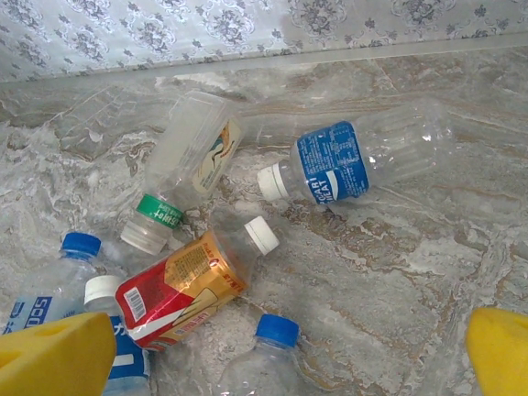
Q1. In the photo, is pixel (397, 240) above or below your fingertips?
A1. above

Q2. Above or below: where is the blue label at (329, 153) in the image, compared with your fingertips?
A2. above

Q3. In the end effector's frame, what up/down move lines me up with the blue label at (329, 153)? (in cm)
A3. 2.1 down

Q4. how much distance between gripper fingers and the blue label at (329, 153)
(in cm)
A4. 20.4

